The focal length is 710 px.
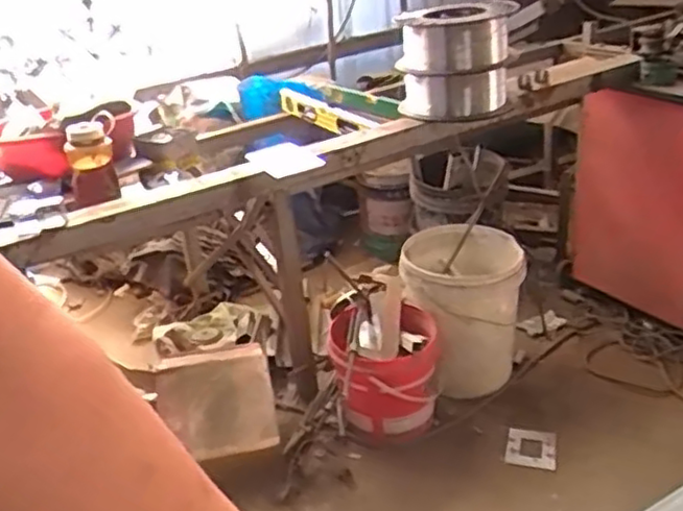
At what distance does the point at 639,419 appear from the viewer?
167.1 centimetres

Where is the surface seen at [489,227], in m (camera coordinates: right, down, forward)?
(0.376, -0.070, 1.818)

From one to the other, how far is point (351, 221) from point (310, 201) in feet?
0.56

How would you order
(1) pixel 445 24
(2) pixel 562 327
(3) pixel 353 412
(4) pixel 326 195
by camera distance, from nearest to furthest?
(1) pixel 445 24 < (3) pixel 353 412 < (2) pixel 562 327 < (4) pixel 326 195

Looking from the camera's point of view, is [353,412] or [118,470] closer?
[118,470]

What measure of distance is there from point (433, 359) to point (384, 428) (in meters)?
0.22

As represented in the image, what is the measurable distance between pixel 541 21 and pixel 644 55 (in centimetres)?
52.9

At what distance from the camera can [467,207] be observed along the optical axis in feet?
6.63

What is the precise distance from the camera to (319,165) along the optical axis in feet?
4.54

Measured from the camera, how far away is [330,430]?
5.685 feet

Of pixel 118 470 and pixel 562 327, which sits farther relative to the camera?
pixel 562 327

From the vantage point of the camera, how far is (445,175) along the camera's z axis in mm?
1997

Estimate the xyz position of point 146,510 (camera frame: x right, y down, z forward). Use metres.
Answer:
(-0.073, 0.096, 0.268)

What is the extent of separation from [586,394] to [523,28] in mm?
1146

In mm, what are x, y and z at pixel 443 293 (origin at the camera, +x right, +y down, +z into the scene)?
(234, 88, 1644)

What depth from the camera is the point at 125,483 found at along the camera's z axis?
0.872ft

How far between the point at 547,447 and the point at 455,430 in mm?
210

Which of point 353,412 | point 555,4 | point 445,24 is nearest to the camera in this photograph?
point 445,24

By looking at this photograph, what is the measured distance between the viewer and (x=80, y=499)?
0.845 feet

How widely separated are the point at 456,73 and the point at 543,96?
0.28m

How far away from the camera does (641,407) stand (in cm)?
169.2

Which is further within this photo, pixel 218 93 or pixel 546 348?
pixel 218 93

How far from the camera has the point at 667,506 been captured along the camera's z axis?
1.494 ft
